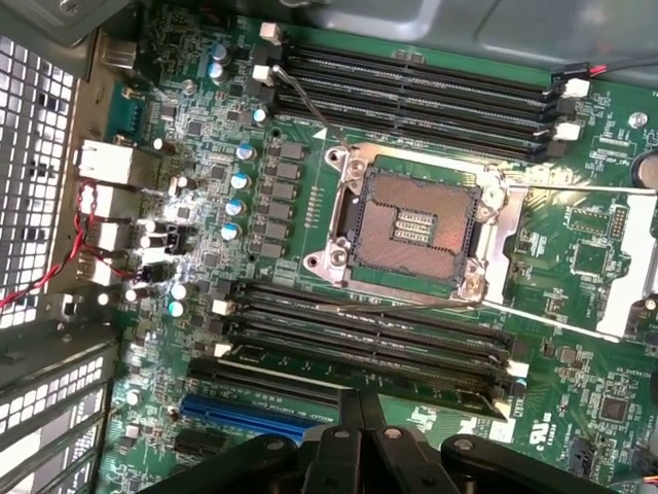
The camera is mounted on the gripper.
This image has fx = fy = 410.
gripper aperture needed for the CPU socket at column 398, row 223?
About 8.7 cm

